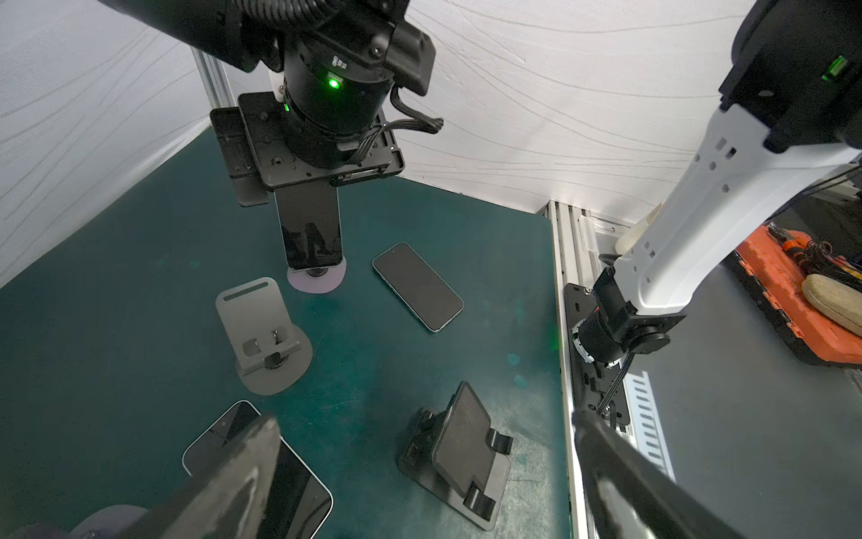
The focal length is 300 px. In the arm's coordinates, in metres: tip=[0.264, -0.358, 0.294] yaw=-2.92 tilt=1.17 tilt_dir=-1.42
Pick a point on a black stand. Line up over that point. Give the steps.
Black stand: at (453, 457)
Spot straight below the gripper: (384, 499)
Gap right in the image ≈ 0.051 m
Gap up in the image ≈ 0.020 m
Image right, in the arm's axes = (cos(yaw), sin(yaw)) = (cos(-2.92), sin(-2.92)) = (-0.976, -0.220)
Image up, in the arm's axes = (-sin(yaw), cos(yaw)) = (0.220, -0.976)
Move = gap right × image right + gap up × image up = 0.051 × (-0.976, -0.220) + 0.020 × (0.220, -0.976) = (-0.045, -0.031) m
Target = tip + move = (0.264, -0.358) + (-0.045, -0.031) = (0.219, -0.389) m
Length of the move = √((-0.045)² + (-0.031)²) = 0.055 m
Lined up to begin with (within 0.02 m)? 0.055 ≥ 0.02, so no
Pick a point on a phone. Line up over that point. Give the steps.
Phone: at (414, 281)
Spot straight below the gripper: (384, 499)
Gap right in the image ≈ 0.025 m
Gap up in the image ≈ 0.254 m
Image right, in the arm's axes = (cos(yaw), sin(yaw)) = (cos(-2.92), sin(-2.92)) = (-0.976, -0.220)
Image up, in the arm's axes = (-sin(yaw), cos(yaw)) = (0.220, -0.976)
Move = gap right × image right + gap up × image up = 0.025 × (-0.976, -0.220) + 0.254 × (0.220, -0.976) = (0.031, -0.253) m
Target = tip + move = (0.264, -0.358) + (0.031, -0.253) = (0.295, -0.611) m
Length of the move = √(0.031² + (-0.253)²) = 0.255 m
Lined up to begin with (within 0.02 m)? 0.255 ≥ 0.02, so no
